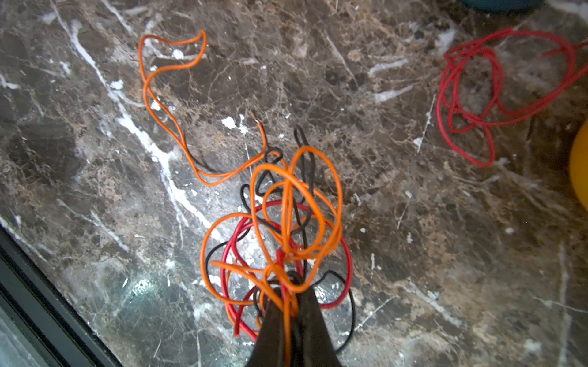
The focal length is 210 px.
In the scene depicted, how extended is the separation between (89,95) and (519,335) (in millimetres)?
351

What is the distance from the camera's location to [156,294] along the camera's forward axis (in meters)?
0.171

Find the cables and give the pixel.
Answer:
(279, 242)

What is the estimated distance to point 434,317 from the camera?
0.441ft

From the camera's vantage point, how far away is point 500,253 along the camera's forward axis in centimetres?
12.6

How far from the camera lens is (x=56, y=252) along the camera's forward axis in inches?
7.40

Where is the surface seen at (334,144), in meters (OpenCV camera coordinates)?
(0.027, -0.023, 0.139)

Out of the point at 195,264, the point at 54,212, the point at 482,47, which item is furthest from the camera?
the point at 54,212

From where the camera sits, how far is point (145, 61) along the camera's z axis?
0.161 metres

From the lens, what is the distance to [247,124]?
0.149 metres

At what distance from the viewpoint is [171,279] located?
168 millimetres

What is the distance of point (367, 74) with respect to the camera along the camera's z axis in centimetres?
13.3

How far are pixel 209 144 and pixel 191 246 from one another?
0.251ft

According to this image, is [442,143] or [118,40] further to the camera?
[118,40]

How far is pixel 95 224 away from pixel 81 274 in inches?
1.89

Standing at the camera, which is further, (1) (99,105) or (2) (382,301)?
(1) (99,105)

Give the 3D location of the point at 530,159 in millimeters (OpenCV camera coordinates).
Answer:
(139, -13, 120)

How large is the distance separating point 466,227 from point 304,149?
11.1 centimetres
